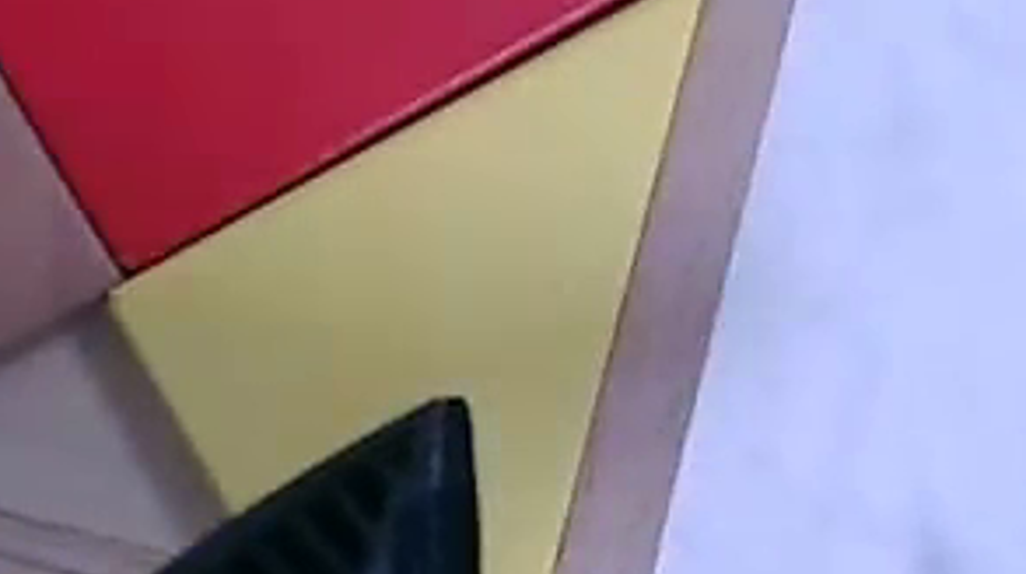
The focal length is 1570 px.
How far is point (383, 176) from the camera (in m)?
0.155
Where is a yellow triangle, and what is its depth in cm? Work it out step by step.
Location: (460, 264)
Edges: (121, 318), (585, 439)
Span in pixels = √((585 − 121)² + (439 − 318)²) = 480 px
Physical span ≈ 4.6 cm
Depth = focal length × physical span ÷ span in pixels = 1570 × 4.6 ÷ 480 = 15.0 cm
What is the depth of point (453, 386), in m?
0.154
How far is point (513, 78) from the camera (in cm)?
15.7
